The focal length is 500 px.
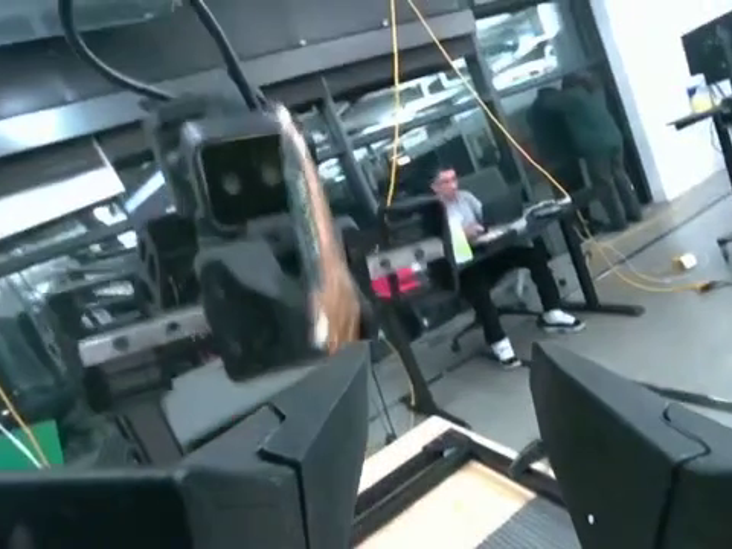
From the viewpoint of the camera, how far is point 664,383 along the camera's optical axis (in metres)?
2.080

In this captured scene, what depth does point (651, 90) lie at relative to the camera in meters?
4.401

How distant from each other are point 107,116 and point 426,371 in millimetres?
2598

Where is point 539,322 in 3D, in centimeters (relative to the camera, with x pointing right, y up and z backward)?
(117.7, -32.5, -324.8)

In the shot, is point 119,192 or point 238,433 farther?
point 119,192

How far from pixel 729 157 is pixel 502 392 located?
83.99 inches

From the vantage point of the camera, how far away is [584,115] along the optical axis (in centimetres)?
393.1

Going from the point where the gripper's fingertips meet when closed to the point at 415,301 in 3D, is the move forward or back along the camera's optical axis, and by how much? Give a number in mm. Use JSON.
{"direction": "forward", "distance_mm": 162}

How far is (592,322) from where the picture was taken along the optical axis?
2996mm

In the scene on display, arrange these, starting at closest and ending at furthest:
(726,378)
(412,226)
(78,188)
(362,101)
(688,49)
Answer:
(412,226)
(726,378)
(688,49)
(78,188)
(362,101)

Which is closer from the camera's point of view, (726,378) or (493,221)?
(726,378)

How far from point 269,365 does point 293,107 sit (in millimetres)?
3708

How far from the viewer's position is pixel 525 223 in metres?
2.707

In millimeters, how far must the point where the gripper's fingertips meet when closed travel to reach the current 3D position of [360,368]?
26

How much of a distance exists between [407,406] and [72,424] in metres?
2.000

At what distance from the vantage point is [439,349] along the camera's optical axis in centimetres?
349.8

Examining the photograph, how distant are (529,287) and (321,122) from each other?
1983 millimetres

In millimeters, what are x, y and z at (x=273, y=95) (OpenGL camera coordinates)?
(-649, 1282, -3597)

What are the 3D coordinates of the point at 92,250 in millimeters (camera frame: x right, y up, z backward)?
(-1758, 153, -3340)

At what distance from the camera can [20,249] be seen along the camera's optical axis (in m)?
3.223

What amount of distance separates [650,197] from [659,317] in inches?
96.03

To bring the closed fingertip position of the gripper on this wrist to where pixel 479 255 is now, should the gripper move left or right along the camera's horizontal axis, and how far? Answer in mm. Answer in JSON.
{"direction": "right", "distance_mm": 577}

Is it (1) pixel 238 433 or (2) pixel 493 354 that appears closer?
(1) pixel 238 433

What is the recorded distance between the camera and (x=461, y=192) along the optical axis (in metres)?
3.083

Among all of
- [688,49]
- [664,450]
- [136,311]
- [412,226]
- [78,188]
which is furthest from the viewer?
[78,188]

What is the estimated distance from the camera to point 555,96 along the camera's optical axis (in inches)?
157.94

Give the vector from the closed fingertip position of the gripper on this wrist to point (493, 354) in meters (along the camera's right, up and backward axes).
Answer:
(0.824, -0.508, -3.079)
